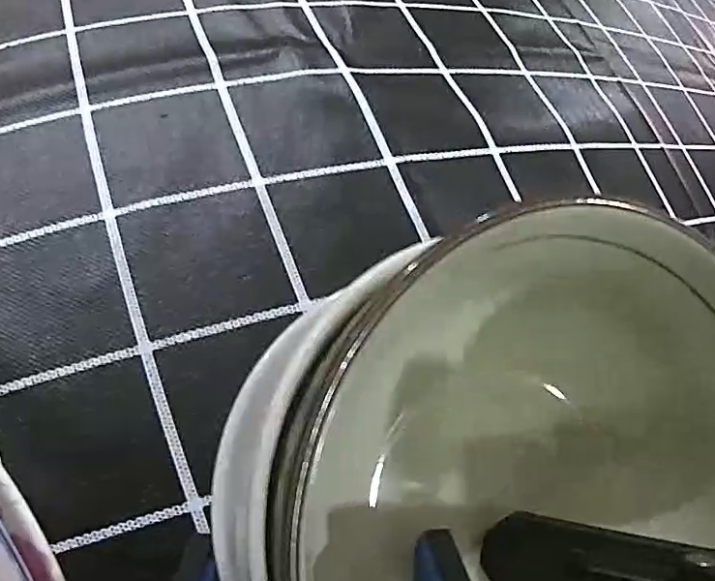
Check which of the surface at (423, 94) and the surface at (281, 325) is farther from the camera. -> The surface at (423, 94)
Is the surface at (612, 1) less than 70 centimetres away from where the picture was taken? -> Yes
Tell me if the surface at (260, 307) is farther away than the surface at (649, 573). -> Yes
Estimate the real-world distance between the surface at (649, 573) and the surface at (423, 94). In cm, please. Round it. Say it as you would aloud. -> Twenty-one centimetres
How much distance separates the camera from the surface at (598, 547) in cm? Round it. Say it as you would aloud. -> Eleven centimetres
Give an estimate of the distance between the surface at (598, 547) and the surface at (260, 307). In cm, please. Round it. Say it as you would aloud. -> Twelve centimetres
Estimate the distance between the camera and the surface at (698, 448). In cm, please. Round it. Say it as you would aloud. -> Eleven centimetres
